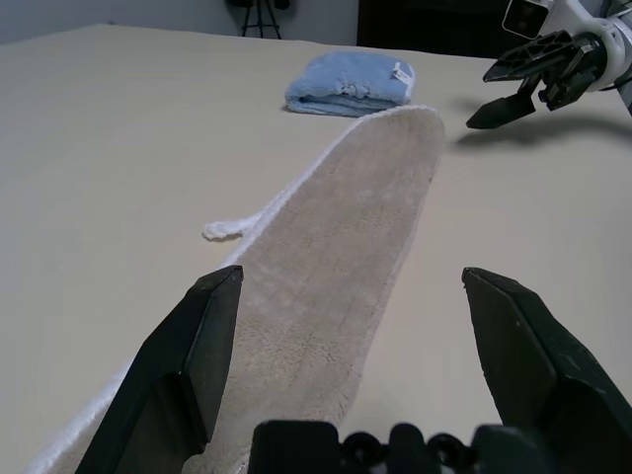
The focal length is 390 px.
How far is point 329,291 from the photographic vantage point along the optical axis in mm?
259

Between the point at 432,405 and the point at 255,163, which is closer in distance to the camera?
the point at 432,405

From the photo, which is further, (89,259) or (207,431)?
(89,259)

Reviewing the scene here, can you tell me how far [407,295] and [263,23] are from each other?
253.3 centimetres

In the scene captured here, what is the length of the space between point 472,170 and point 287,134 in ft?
0.701

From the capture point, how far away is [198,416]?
0.080 meters

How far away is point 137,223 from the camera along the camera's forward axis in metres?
0.333

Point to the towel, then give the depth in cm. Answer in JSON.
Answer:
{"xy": [336, 285], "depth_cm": 26.3}

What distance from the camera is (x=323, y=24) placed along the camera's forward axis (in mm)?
2285

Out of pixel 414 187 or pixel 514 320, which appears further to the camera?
pixel 414 187

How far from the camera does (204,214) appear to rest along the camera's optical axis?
341 millimetres

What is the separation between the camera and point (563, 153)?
423mm

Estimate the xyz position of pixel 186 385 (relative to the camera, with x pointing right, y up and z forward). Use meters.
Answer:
(-0.025, -0.028, 0.074)

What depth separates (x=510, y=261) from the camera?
290 millimetres

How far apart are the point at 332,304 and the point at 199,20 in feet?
6.033

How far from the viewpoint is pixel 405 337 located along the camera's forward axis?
238 mm

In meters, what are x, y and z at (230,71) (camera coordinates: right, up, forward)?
(-0.150, 0.296, 0.678)

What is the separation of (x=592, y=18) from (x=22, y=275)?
1.857 feet
